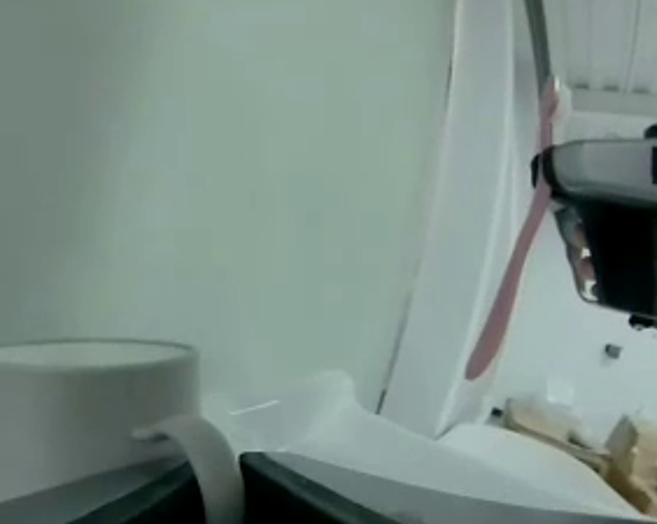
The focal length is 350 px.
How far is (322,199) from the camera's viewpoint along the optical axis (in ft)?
1.89

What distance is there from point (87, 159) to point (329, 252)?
1.411 ft

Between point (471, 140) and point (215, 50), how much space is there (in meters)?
1.10

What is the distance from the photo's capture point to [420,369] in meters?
1.20

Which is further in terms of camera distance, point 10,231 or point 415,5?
point 415,5

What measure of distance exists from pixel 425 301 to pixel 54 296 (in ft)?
3.73

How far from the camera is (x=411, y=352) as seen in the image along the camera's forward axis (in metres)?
1.21

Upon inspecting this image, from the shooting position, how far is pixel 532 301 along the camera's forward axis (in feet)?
10.06

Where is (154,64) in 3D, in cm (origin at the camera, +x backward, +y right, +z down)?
(-29.1, -15.7, -19.9)

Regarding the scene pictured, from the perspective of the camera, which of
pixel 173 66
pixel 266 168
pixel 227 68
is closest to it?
pixel 173 66

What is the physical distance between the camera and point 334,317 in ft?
2.21

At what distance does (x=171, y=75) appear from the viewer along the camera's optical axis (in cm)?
30.9

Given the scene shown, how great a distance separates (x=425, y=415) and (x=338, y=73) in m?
1.07

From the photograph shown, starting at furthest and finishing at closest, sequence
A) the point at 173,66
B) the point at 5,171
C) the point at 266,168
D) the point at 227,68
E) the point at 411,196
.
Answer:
the point at 411,196
the point at 266,168
the point at 227,68
the point at 173,66
the point at 5,171

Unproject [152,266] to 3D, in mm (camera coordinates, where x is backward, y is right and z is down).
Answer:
(-328, -178, 3)

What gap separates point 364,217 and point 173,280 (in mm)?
449

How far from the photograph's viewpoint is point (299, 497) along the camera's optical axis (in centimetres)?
7.6

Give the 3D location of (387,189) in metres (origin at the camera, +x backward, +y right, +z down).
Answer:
(-0.797, 0.133, -0.158)

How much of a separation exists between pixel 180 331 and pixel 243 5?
1.329 ft

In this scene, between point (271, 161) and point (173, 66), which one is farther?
point (271, 161)

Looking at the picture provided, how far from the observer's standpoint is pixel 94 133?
253 mm

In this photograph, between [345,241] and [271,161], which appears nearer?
[271,161]

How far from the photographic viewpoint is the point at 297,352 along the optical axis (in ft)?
1.93
